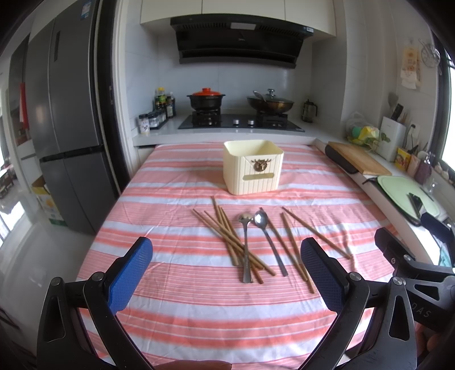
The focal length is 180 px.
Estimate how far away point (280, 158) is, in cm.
47.8
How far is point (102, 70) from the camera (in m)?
0.55
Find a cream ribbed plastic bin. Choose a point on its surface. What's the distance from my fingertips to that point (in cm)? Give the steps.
Where the fingertips would meet: at (225, 234), depth ≈ 13.1 cm
Cream ribbed plastic bin: at (252, 163), depth ≈ 46.4 cm
Ahead = object depth - fingertip depth = 46.4 - 13.1 = 33.3 cm
Right of the fingertips ≈ 6.9 cm
Down from the fingertips ≈ -10.0 cm
Straight-line distance = sqrt(ahead^2 + right^2 + down^2) = sqrt(33.3^2 + 6.9^2 + (-10.0)^2) = 35.4 cm
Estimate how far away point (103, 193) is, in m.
0.95
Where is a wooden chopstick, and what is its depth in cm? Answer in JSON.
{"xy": [313, 230], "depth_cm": 39.0}
